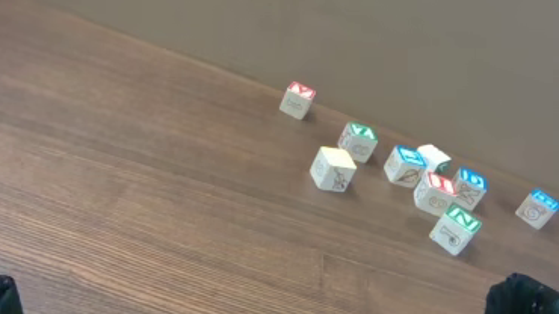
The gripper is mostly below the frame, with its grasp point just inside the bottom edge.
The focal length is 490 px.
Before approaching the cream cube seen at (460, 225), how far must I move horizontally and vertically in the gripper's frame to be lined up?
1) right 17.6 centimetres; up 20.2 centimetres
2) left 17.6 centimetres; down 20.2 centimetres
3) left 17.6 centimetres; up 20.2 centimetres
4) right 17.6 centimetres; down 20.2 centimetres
4)
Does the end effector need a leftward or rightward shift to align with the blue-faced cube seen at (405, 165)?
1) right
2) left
1)
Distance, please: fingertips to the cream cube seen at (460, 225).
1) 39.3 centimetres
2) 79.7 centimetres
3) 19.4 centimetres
1)
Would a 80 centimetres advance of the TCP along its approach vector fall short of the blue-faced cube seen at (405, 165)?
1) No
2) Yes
1)
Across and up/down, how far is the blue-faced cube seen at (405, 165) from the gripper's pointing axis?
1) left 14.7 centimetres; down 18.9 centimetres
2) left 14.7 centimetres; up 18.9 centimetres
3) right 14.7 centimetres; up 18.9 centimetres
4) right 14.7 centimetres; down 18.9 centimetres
4)
